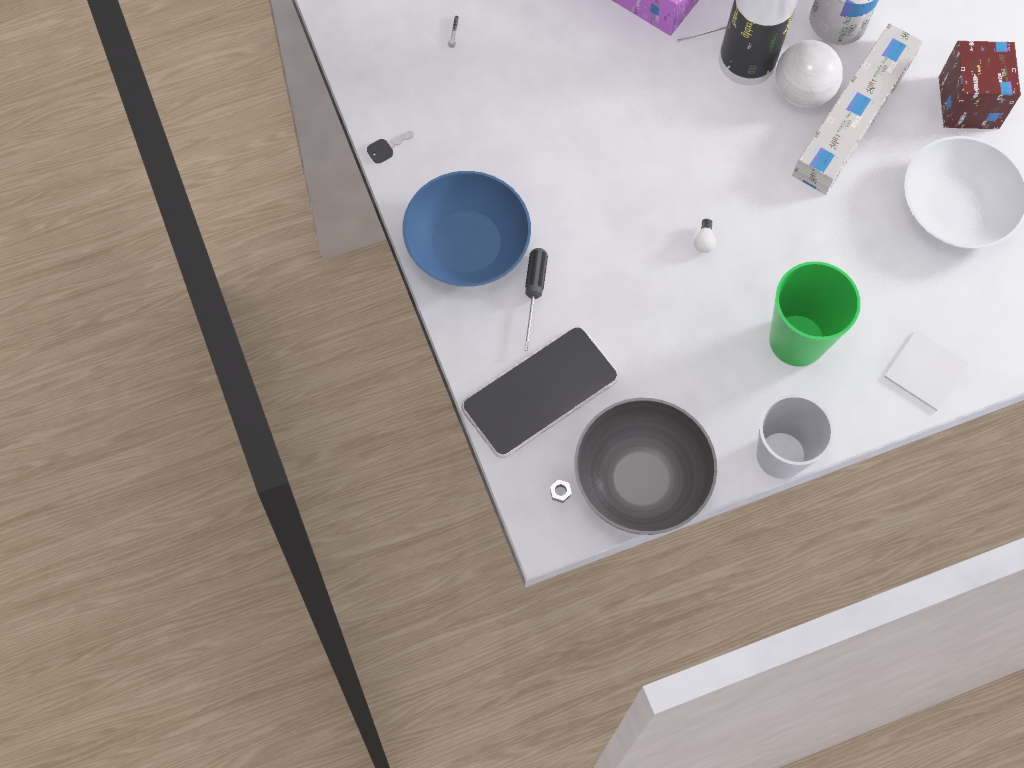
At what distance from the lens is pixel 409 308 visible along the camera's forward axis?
8.687 feet

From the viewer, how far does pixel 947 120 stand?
1.745 meters

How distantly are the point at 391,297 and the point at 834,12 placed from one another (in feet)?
3.617

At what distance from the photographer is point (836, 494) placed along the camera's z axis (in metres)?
2.554

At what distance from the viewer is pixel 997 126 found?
5.758 feet

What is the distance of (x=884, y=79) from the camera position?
68.38 inches

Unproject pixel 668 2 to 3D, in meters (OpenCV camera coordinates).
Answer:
(0.172, -0.419, 1.740)

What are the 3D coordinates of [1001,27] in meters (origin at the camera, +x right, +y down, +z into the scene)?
(0.558, -0.406, 1.809)

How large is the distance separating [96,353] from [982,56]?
4.985 feet

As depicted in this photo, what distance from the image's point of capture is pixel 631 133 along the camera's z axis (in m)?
1.747

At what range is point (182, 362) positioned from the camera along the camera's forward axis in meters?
2.603

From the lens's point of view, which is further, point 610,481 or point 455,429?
point 455,429

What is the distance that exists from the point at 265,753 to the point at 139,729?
0.638 feet

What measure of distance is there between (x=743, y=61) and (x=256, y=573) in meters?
1.188

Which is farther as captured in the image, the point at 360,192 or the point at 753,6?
the point at 360,192

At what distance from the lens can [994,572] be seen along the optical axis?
1097mm

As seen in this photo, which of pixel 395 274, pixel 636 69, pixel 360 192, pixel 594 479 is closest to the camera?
pixel 594 479
